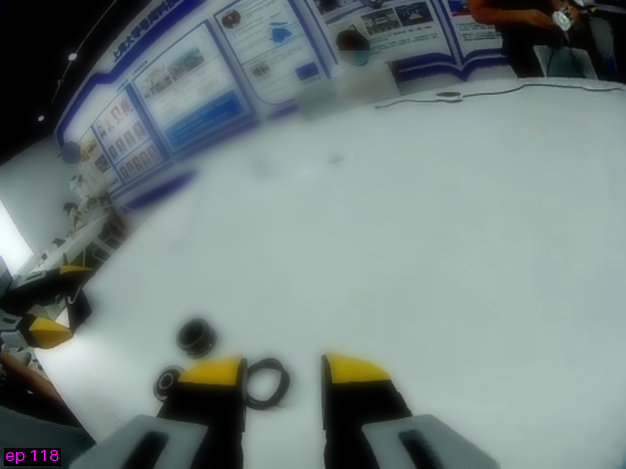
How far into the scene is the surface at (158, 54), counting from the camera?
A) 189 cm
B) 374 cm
A
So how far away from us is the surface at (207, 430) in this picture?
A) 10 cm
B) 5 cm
B
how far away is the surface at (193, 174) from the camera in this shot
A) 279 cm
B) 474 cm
A
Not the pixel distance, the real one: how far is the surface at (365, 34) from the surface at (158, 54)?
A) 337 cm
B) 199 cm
B
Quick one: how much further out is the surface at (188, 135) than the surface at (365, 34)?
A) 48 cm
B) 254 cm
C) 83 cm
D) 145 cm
C
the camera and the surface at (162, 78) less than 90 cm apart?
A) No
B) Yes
A
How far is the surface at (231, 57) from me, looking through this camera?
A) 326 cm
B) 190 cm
B
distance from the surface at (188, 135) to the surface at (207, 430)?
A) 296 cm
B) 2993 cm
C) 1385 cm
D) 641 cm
A
